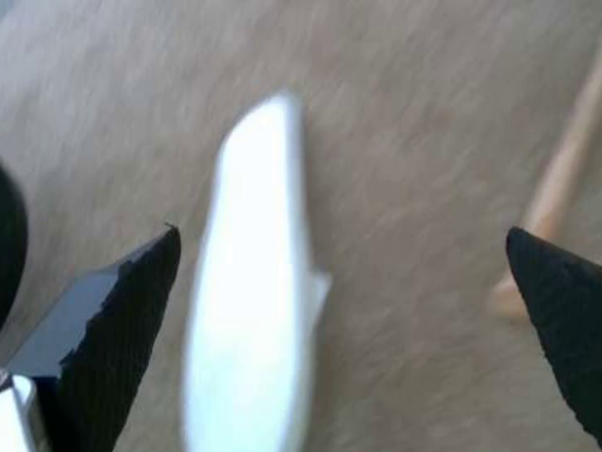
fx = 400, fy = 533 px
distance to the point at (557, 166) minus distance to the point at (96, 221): -12 centimetres
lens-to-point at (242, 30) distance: 45 centimetres
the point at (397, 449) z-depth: 22 centimetres
